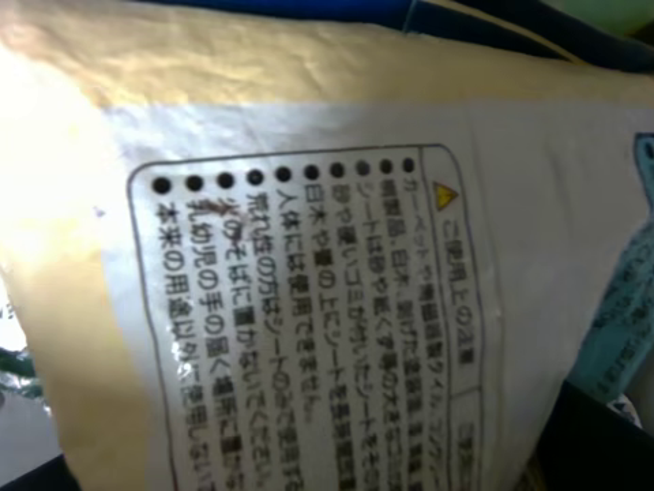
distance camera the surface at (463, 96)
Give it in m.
0.069 m
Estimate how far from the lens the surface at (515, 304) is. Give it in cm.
6.8 cm
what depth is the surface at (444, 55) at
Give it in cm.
7.1 cm
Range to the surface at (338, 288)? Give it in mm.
63 mm
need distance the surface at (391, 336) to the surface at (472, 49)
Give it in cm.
5.0 cm
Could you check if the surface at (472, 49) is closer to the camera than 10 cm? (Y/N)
Y
